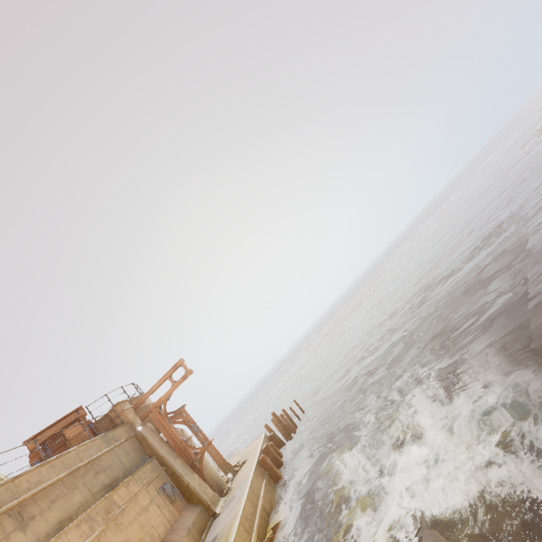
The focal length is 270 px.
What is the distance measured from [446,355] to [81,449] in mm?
15562

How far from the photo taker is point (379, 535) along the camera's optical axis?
6.44 metres

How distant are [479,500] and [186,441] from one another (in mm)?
13072

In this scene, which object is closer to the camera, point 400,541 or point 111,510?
point 400,541

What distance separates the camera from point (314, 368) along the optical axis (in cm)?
4328

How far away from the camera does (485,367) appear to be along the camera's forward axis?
29.8ft

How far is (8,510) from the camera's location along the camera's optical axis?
728cm

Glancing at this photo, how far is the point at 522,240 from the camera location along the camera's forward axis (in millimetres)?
15273

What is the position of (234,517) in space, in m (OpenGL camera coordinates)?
(-1.36, -9.09, -10.02)

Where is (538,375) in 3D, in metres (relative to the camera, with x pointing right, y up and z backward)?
(6.98, -2.73, -7.08)

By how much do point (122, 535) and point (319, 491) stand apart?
772 centimetres

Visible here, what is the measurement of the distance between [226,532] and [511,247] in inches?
780

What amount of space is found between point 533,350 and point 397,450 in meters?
5.25

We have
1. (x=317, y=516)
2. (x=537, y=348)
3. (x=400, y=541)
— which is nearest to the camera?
(x=400, y=541)

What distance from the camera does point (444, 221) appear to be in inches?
2239

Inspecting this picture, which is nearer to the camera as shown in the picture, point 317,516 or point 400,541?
point 400,541

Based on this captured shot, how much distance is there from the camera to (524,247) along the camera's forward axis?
1430cm

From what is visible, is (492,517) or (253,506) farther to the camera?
(253,506)

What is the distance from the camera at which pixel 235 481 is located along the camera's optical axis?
14.3 meters

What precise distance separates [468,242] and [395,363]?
16146 millimetres

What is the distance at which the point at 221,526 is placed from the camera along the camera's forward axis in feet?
34.1

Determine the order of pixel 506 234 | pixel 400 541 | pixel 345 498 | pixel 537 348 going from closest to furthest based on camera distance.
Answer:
pixel 400 541 < pixel 537 348 < pixel 345 498 < pixel 506 234

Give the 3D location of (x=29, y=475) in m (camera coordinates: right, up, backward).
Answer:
(-7.43, -6.29, -8.33)
